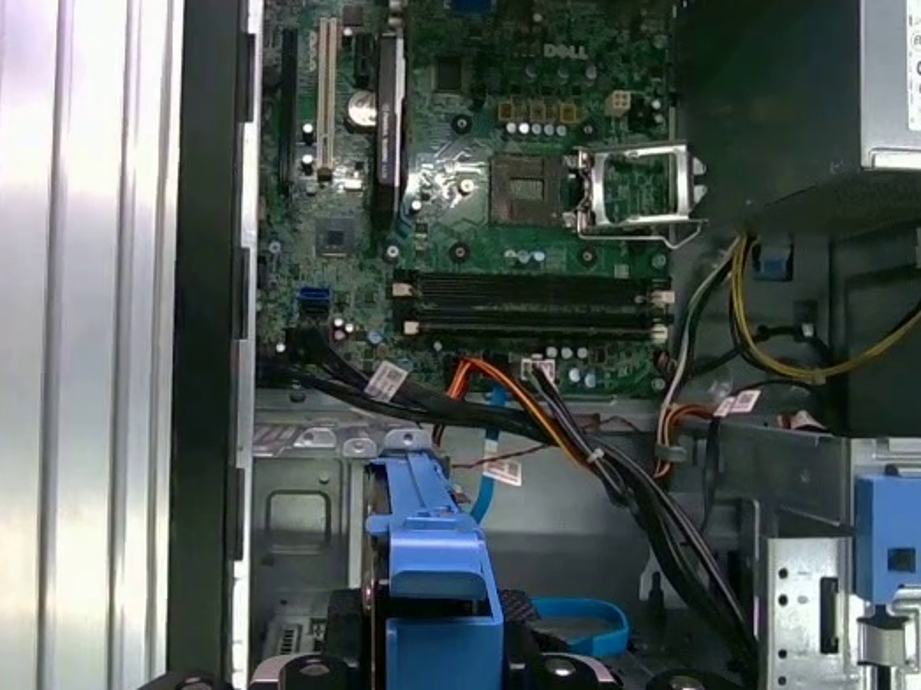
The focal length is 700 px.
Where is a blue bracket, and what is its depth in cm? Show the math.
Location: (902, 511)
Endpoints: (900, 477), (900, 587)
Size in pixels = 587 - 477 = 110 px
True size ≈ 4.0 cm
Distance from the camera = focal length · true size / size in pixels = 700 · 4.0 / 110 = 25.5 cm
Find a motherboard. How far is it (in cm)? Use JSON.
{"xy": [432, 94], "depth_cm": 40.4}
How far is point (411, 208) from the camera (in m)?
0.398
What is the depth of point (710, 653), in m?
0.364
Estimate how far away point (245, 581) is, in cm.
24.2
